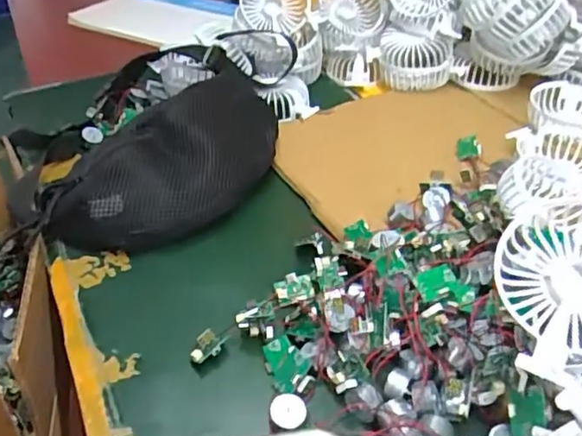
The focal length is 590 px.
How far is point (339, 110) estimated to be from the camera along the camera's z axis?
71.9 centimetres

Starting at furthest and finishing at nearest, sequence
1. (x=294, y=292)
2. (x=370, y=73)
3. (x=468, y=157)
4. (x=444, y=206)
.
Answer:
(x=370, y=73) → (x=468, y=157) → (x=444, y=206) → (x=294, y=292)

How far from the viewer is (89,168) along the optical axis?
20.81 inches

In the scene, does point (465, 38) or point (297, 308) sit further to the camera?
point (465, 38)

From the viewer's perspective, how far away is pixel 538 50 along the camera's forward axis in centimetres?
68.6

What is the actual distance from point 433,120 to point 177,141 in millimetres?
323

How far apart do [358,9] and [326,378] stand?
0.54 meters

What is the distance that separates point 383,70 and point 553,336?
1.587ft

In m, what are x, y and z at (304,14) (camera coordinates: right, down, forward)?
(0.017, -0.271, 0.768)

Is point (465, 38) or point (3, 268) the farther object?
point (465, 38)

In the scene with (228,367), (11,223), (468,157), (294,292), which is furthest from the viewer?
(11,223)

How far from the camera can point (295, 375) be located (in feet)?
1.33

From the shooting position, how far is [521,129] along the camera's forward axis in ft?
2.06

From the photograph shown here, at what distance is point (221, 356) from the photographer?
1.429ft

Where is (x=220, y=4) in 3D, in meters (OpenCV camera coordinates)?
(-0.133, -0.401, 1.077)

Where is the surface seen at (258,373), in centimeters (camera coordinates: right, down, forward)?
(-2.4, 11.3, 43.2)

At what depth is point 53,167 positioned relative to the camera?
63.1 cm

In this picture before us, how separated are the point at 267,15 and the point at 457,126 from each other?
0.952 ft

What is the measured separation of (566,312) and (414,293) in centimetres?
9.9

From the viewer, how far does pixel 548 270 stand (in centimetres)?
37.3

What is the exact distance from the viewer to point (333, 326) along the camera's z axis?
44.2cm

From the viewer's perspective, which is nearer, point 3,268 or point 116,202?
point 116,202

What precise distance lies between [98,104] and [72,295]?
28.5 cm
